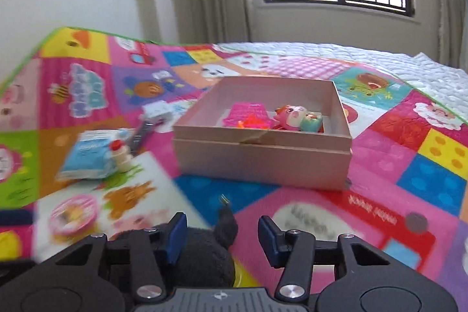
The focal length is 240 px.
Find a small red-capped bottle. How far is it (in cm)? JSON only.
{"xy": [120, 153], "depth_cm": 31.8}
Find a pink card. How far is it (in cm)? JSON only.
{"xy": [245, 113], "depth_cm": 35.6}
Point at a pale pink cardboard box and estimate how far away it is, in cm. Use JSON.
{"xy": [263, 155], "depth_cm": 25.0}
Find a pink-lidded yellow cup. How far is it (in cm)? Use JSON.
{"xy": [71, 220], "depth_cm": 18.9}
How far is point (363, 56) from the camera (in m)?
0.808
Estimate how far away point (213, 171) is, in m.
0.286
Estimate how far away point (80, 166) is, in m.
0.302
